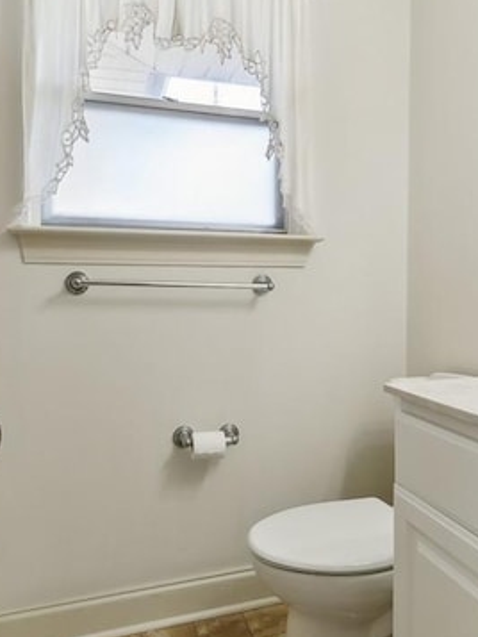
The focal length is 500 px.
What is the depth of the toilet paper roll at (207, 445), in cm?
156.2
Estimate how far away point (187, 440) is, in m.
1.605
